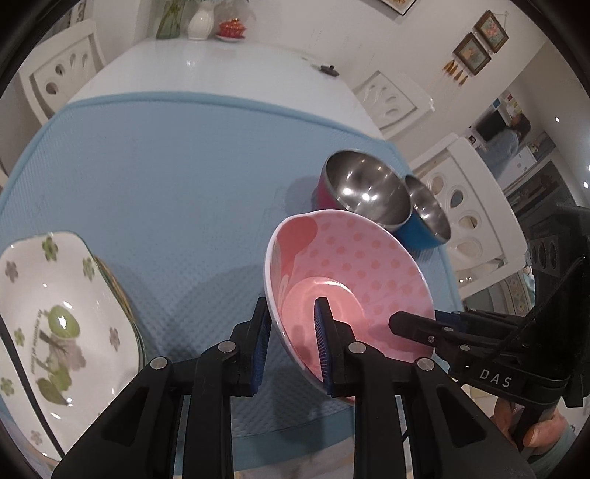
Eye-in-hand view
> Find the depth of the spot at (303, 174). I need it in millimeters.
300
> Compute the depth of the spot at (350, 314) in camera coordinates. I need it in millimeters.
189
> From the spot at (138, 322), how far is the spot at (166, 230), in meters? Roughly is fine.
0.09
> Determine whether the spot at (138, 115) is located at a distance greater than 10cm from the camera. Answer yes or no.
Yes
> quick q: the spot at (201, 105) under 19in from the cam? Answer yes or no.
Yes
